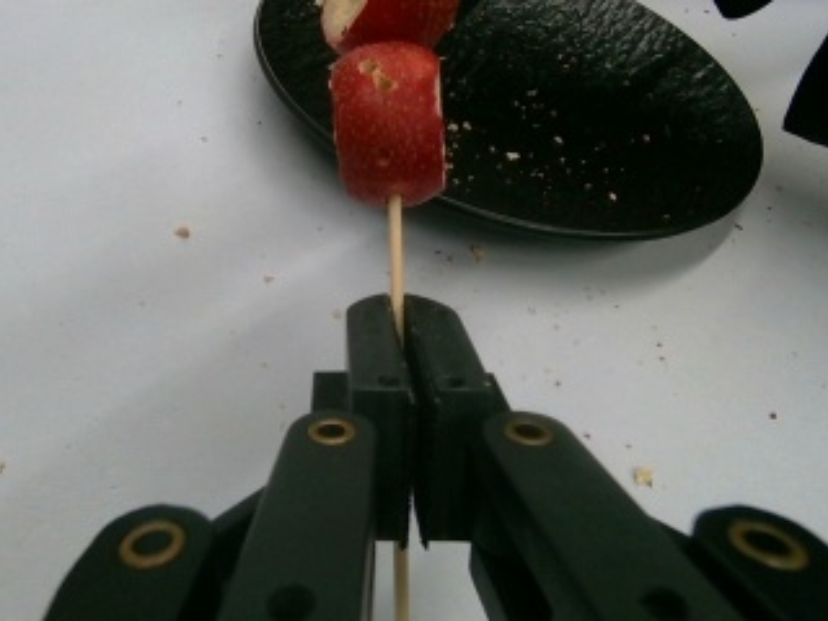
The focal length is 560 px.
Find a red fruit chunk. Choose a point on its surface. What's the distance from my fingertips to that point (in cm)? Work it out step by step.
Where the fingertips would meet: pixel (387, 348), depth ≈ 11.4 cm
Red fruit chunk: pixel (386, 102), depth ≈ 9.3 cm
Forward = object depth − fingertip depth = 9.3 − 11.4 = -2.1 cm
Right of the fingertips ≈ -0.2 cm
Down from the fingertips ≈ -4.2 cm
Total distance = √(forward² + right² + down²) = √((-2.1)² + (-0.2)² + (-4.2)²) = 4.7 cm
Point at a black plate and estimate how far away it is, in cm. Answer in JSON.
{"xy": [604, 135], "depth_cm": 22.8}
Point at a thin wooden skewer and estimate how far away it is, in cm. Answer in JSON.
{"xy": [402, 586], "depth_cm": 8.9}
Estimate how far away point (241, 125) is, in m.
0.215
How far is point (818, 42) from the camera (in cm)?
33.8
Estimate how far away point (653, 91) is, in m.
0.249
